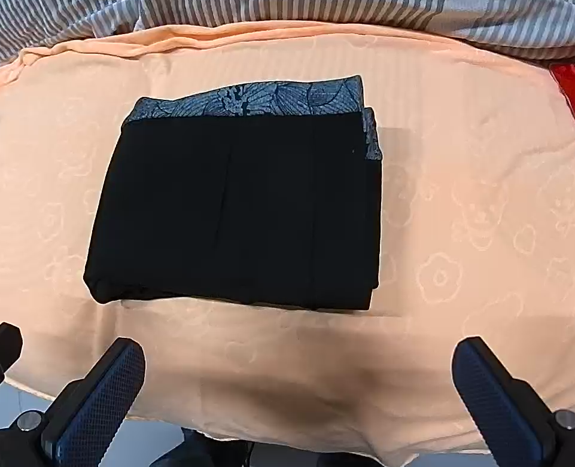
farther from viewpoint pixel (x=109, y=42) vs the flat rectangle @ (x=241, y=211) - pixel (x=109, y=42)
